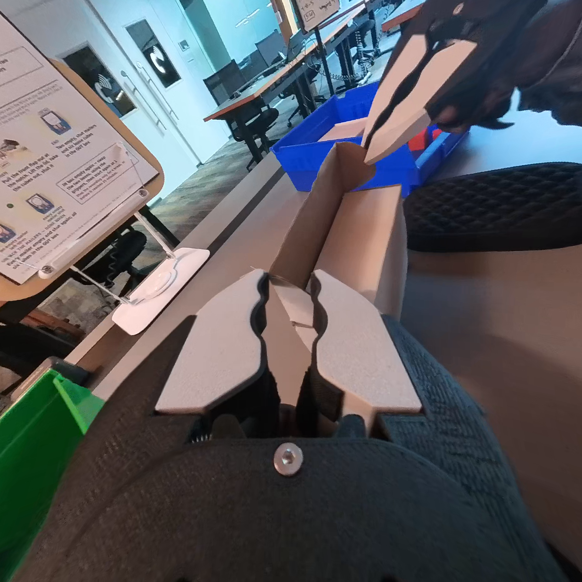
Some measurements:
How far does the point at <558, 367> lie from the point of view of this shot? Roughly is fine.
17cm from the camera.

How much further from the camera does the blue bin seen at <315, 157> appear to be than the white mailer box seen at <362, 239>? Roughly is fine.
The blue bin seen at <315, 157> is 24cm farther back.

Is the point at <292, 12> or the point at <426, 200> the nearer one?
The point at <426, 200> is closest.

